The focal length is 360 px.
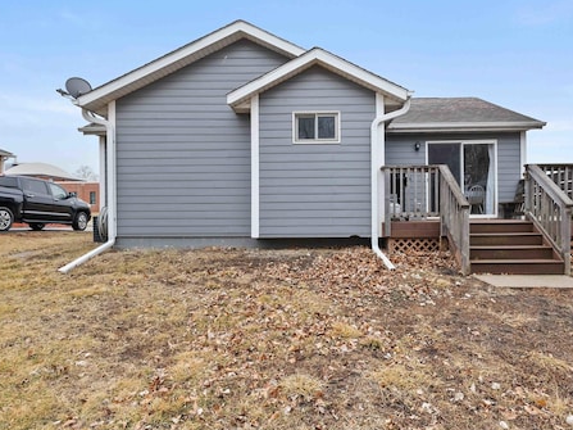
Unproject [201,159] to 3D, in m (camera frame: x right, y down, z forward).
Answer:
(-1.83, -1.21, 8.07)

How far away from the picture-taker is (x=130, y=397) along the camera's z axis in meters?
2.75

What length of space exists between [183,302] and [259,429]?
8.82ft

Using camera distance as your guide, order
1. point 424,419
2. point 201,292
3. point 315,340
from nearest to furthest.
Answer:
point 424,419 → point 315,340 → point 201,292

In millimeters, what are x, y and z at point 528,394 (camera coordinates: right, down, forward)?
(1799, 1329, 2557)

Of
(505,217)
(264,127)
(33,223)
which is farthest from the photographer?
(33,223)

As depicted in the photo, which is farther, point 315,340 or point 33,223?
point 33,223

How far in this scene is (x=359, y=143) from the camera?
7.33m

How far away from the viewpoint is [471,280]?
5.34m

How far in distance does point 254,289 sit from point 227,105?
15.1ft

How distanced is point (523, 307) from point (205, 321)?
383 centimetres

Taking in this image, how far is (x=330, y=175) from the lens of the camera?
24.3 ft

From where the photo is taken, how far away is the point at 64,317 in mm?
4367

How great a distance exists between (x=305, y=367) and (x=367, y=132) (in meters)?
5.40

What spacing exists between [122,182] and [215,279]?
384cm

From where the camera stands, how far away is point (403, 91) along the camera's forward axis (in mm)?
7047

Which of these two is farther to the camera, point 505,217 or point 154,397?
point 505,217

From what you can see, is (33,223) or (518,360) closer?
(518,360)

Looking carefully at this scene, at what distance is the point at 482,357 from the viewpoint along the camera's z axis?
3.09 meters

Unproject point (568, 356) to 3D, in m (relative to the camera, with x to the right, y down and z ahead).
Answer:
(2.54, 1.27, 3.09)

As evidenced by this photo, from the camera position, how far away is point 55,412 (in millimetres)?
2615

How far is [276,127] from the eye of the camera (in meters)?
7.41

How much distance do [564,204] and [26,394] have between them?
290 inches
